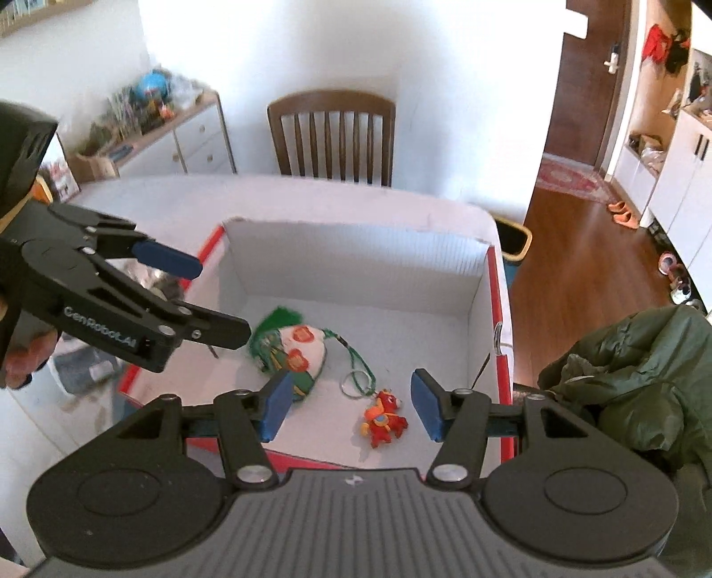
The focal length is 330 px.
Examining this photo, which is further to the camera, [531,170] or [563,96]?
[563,96]

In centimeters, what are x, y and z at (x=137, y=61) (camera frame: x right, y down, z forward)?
(-93.2, -101.7, 93.5)

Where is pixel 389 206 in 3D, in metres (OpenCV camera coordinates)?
(0.059, -0.145, 0.523)

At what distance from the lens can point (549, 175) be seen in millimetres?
2079

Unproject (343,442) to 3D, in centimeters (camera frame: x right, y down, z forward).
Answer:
(-0.8, 13.1, 28.0)

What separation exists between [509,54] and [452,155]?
457 millimetres

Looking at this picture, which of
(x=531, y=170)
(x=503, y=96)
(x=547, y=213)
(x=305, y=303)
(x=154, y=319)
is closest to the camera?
(x=154, y=319)

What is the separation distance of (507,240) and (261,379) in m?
1.170

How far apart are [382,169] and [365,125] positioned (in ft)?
0.556

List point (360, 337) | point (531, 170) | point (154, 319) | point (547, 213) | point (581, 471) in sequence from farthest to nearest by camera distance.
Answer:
point (547, 213) → point (531, 170) → point (360, 337) → point (154, 319) → point (581, 471)

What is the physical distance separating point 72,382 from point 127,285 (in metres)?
0.321

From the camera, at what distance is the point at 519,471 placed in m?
0.052

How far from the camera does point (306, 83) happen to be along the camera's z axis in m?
1.045

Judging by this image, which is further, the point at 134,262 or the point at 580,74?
the point at 580,74

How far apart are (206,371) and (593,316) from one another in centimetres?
157.9

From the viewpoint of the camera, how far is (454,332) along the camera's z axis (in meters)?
0.353

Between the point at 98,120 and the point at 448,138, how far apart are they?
1.305m

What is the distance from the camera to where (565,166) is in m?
2.196

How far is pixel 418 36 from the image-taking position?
826 mm

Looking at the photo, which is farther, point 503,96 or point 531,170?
point 531,170

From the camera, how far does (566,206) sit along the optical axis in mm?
1838

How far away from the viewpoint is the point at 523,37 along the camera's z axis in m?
0.715

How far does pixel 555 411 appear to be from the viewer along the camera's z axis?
0.074 metres
